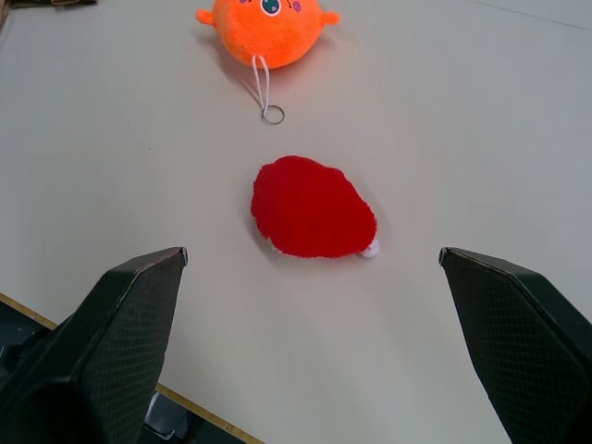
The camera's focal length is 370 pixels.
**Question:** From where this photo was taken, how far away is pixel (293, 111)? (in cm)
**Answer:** About 31.2 cm

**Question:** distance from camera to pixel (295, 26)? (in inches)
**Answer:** About 11.4 in

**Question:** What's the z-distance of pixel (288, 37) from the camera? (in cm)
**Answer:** About 29.2 cm

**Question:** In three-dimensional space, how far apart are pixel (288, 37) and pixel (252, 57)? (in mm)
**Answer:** About 34 mm

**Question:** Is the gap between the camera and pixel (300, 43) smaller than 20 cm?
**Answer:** No

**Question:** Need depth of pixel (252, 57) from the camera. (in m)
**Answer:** About 0.304 m

